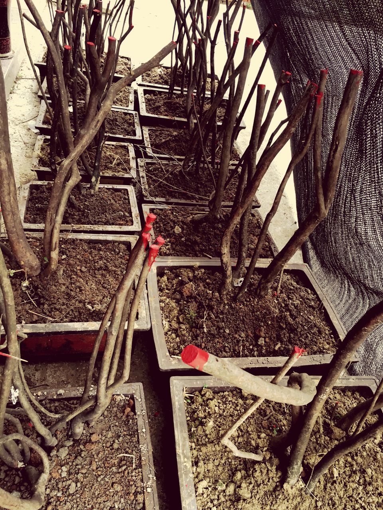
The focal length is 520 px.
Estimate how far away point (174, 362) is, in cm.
89.0
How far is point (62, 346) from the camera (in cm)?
93.2
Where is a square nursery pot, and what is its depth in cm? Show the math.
Position in the image: (241, 362)
Opposite edges: (149, 306), (344, 329)
Size in pixels = √((344 - 149)² + (329 - 306)²) = 196 px
Real size ≈ 37.0 cm
Distance = focal length · real size / size in pixels = 520 · 37.0 / 196 = 98.2 cm
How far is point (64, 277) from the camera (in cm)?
97.6
